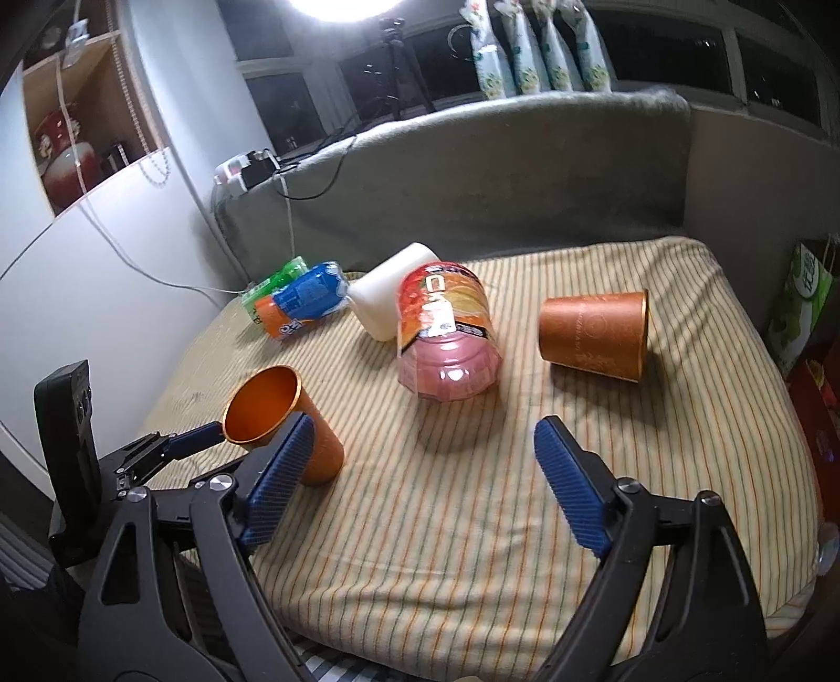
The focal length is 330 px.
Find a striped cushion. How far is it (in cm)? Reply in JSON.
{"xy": [439, 562], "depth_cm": 16.7}
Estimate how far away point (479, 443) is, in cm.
22.8
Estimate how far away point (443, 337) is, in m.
0.218
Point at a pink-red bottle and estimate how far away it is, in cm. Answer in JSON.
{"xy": [447, 349], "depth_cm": 22.3}
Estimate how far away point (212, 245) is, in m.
0.608
